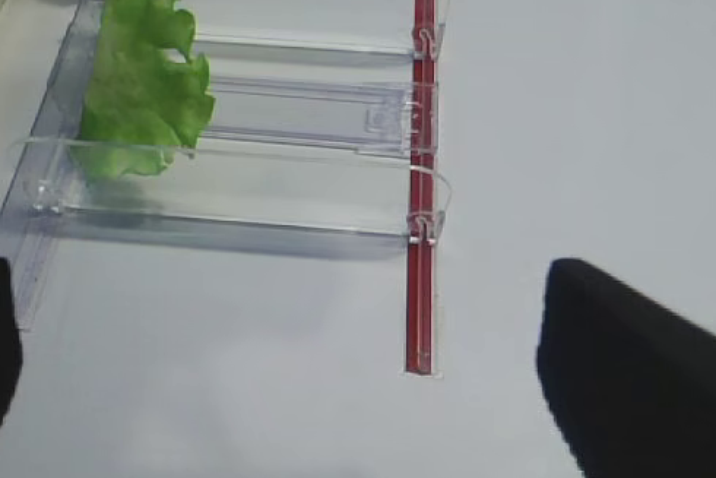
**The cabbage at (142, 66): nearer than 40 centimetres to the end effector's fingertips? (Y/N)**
Y

